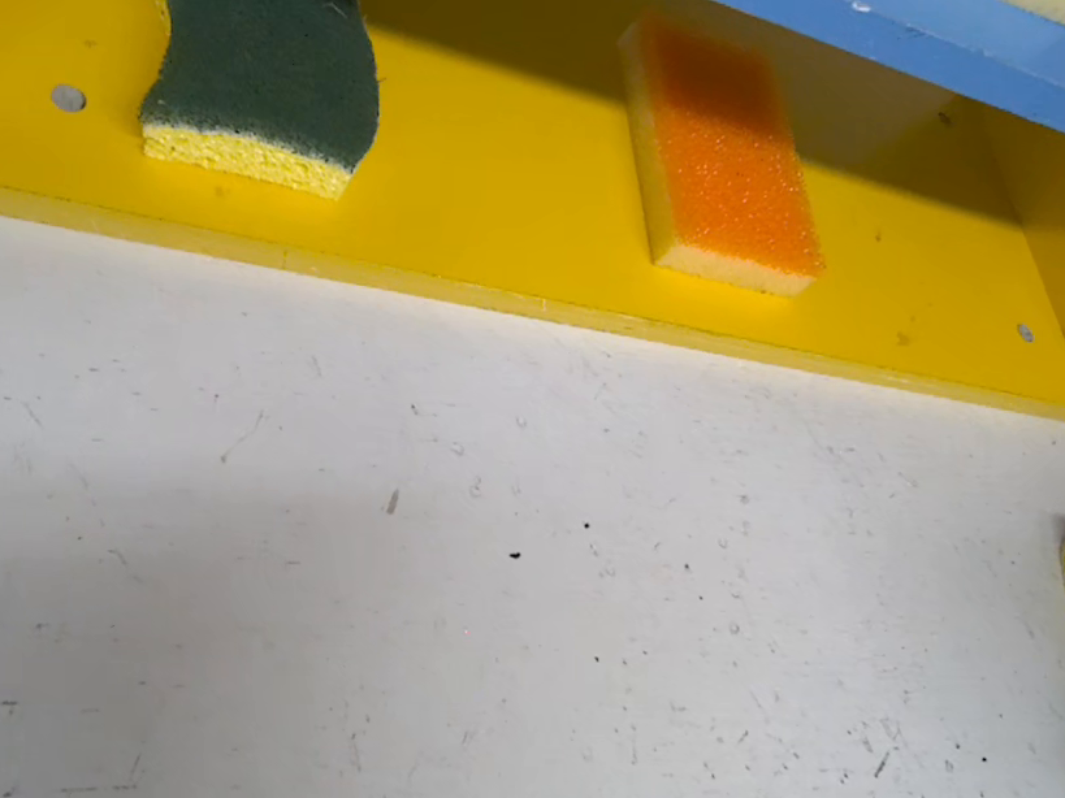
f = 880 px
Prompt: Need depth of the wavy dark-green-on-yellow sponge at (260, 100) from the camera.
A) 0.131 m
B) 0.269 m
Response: B

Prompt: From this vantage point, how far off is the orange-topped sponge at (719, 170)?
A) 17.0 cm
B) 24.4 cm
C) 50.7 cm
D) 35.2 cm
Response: D

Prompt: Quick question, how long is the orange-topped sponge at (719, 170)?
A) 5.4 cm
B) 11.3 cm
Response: B

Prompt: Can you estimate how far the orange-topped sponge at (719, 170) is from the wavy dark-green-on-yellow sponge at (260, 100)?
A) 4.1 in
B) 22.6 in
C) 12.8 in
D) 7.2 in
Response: D

